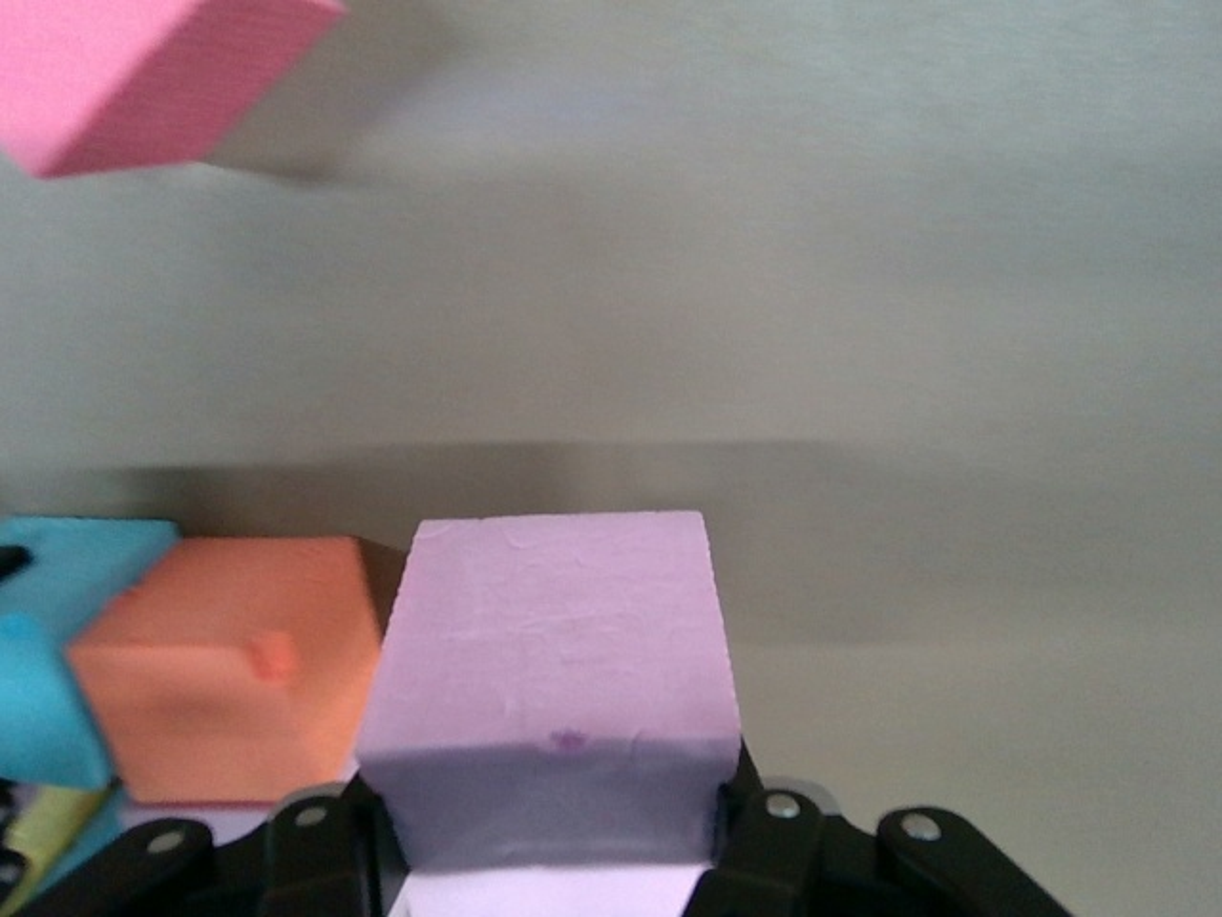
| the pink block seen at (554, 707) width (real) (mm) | 60 |
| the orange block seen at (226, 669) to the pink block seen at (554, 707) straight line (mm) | 124 |
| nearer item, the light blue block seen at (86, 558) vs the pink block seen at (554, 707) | pink block |
